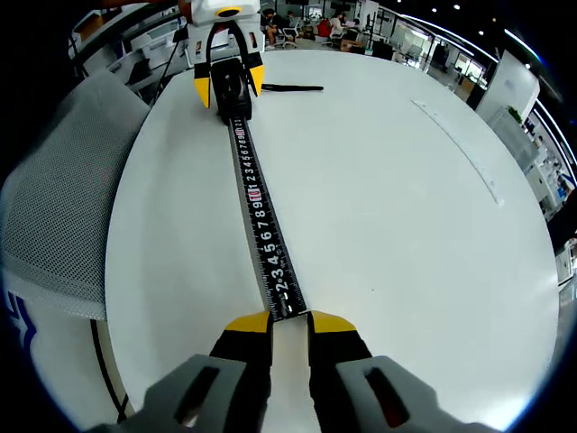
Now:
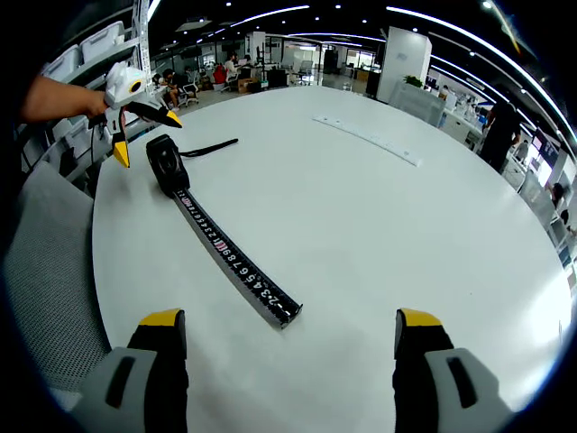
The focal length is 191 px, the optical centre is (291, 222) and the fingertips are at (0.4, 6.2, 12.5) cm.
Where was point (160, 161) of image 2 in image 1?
[222, 84]
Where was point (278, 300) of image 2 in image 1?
[286, 289]
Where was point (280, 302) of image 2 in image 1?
[288, 293]
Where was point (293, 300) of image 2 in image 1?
[302, 298]
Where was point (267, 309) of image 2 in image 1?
[268, 294]
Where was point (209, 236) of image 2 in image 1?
[246, 179]
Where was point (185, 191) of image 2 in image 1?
[243, 122]
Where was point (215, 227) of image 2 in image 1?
[258, 172]
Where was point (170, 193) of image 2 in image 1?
[226, 119]
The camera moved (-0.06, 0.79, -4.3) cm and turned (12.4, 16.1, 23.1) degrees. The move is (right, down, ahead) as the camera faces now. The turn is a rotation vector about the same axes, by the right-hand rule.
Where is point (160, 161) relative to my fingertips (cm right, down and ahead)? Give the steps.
In image 1: (222, 84)
Lens distortion: too large to triangulate
Depth ≈ 21.1 cm
Right of the camera ≈ -18.4 cm
Down from the camera ≈ -8.4 cm
From the fingertips = (right, down, depth) − fingertips = (-18.4, -8.4, 21.1) − (0.4, 6.2, 12.5) = (-18.8, -14.6, 8.6) cm
Between the fingers? no
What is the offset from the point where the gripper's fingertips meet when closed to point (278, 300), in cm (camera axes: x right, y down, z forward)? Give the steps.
In image 1: (286, 289)
Lens distortion: small
Without the rotation = (286, 289) rotated by (-12.4, -16.1, -23.1) degrees = (269, 349)
Disparity in y = 349 − 300 = 49 px
Pixels from centre = 349 − 222 = 127 px
Depth = (focal length × move down − pixels from centre × move ahead) ÷ disparity = (191 × 0.79 − 127 × (-4.3)) ÷ 49 = (150.89 − (-546.1)) ÷ 49 = 696.99 ÷ 49 = 14.2 cm
Right of the camera ≈ -1.1 cm
Down from the camera ≈ 6.2 cm
From the fingertips = (right, down, depth) − fingertips = (-1.1, 6.2, 14.2) − (0.4, 6.2, 12.5) = (-1.5, 0.0, 1.7) cm
Between the fingers? no
